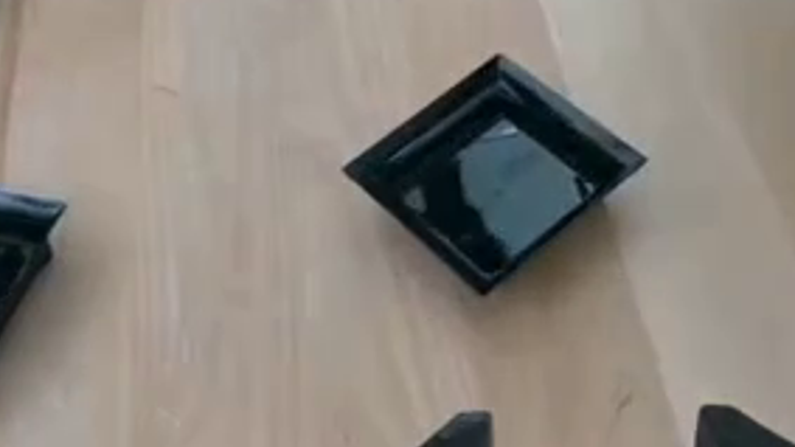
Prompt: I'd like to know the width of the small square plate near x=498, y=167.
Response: It's about 6.0 centimetres across.

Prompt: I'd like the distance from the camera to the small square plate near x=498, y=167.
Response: About 27.2 centimetres.

